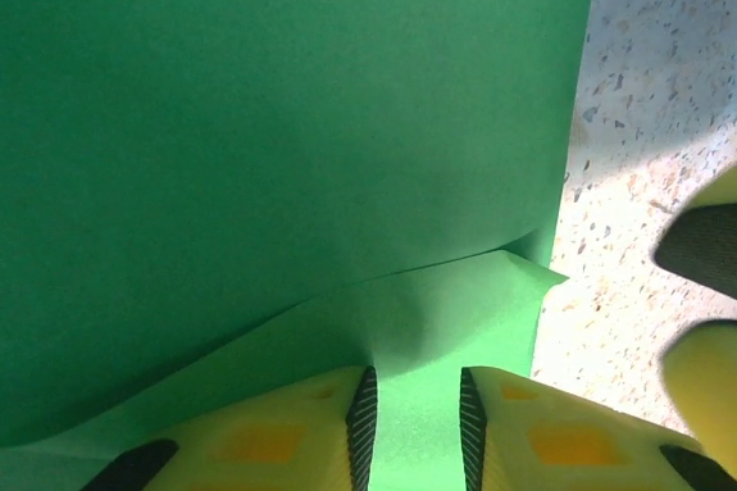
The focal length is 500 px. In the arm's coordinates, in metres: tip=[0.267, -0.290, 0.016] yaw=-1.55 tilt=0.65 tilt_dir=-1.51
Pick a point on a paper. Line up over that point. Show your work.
Paper: at (423, 310)
Spot straight below the gripper: (404, 377)
Error right in the picture ≈ 0.004 m
Error up in the picture ≈ 0.015 m
Picture right, in the arm's axes = (cos(yaw), sin(yaw)) = (cos(-1.55), sin(-1.55)) = (0.021, -1.000)
Picture up, in the arm's axes = (-sin(yaw), cos(yaw)) = (1.000, 0.021)
Move = error right × picture right + error up × picture up = 0.004 × (0.021, -1.000) + 0.015 × (1.000, 0.021) = (0.015, -0.004) m
Target = tip + move = (0.267, -0.290) + (0.015, -0.004) = (0.282, -0.294) m
Distance to move = √(0.015² + (-0.004)²) = 0.016 m
Already lined up (within 0.02 m)? 0.016 < 0.02, so yes
